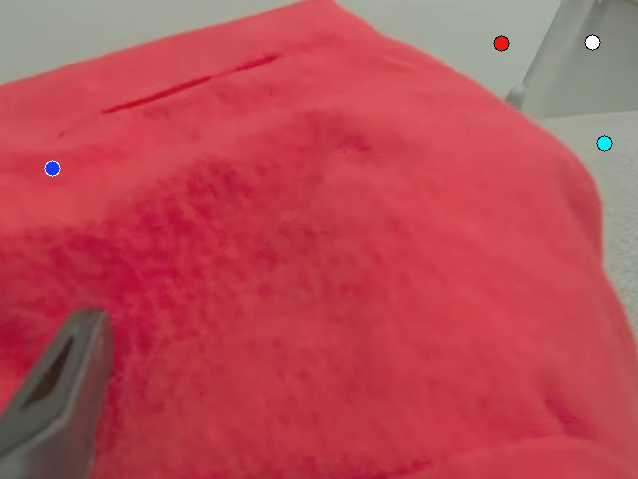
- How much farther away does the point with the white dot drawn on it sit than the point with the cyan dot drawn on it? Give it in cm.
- 208.6 cm
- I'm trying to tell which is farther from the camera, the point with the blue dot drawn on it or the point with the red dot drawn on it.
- The point with the red dot drawn on it
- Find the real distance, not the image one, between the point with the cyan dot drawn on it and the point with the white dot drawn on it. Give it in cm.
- 233.7 cm
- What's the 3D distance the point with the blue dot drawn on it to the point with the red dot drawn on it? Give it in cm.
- 89.3 cm
